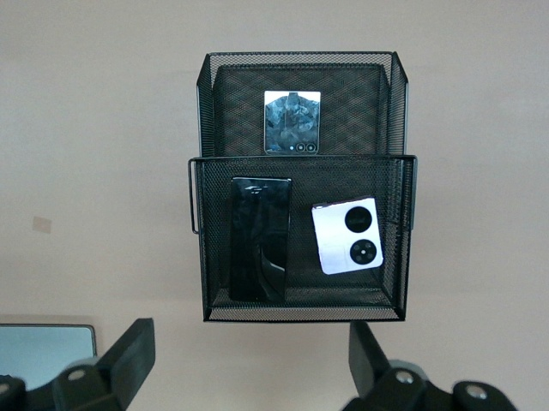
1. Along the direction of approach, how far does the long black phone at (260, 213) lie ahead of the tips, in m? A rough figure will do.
0.23 m
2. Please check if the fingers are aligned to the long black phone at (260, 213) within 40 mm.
yes
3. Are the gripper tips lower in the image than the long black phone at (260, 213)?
yes
